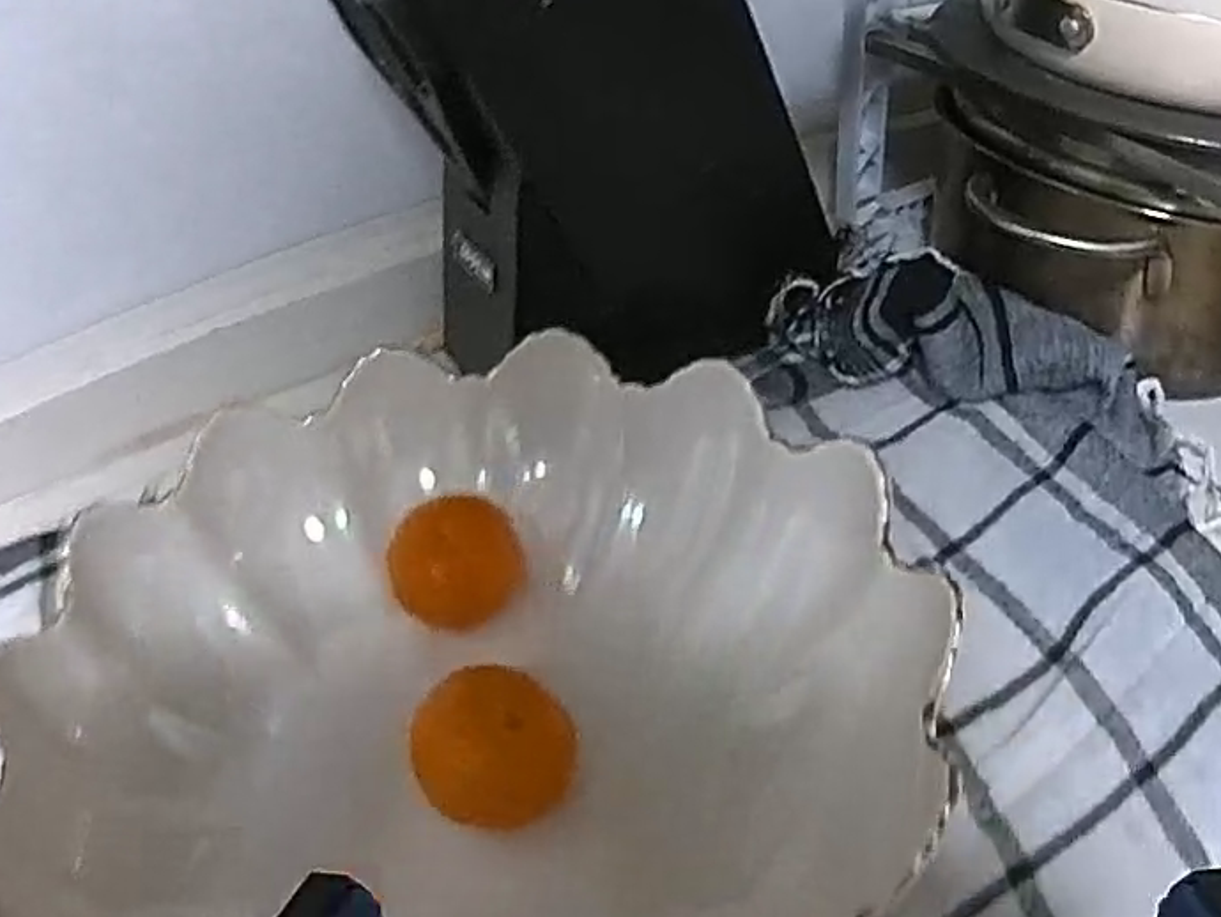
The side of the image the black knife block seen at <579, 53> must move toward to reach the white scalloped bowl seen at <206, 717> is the left.
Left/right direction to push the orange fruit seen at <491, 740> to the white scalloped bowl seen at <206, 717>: left.
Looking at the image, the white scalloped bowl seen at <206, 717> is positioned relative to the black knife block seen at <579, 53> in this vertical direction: down.
